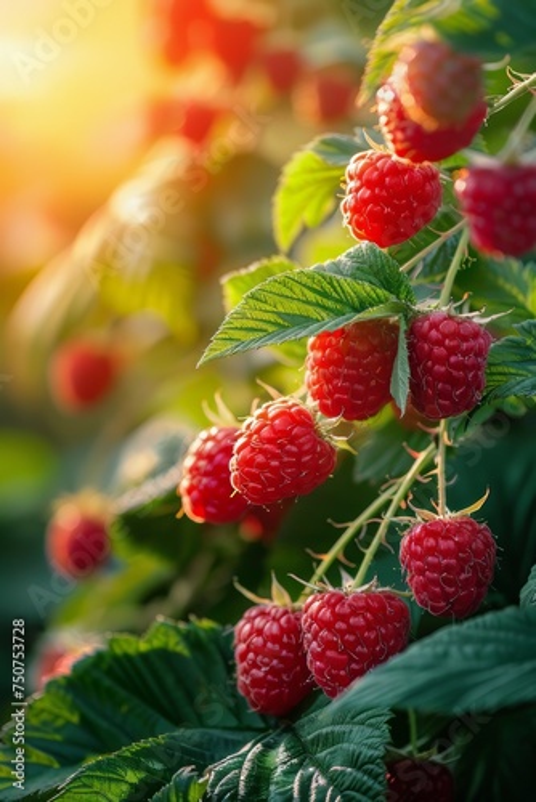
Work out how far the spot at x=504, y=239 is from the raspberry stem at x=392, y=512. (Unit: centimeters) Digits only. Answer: 8.1
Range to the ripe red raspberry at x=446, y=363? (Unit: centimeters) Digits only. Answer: 34.2
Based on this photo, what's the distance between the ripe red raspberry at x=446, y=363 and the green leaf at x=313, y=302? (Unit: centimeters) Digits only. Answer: 2.9
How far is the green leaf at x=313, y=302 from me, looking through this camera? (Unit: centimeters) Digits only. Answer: 34.8
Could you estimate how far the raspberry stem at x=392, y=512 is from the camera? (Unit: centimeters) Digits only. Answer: 36.8
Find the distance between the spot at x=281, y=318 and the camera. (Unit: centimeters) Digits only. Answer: 34.8
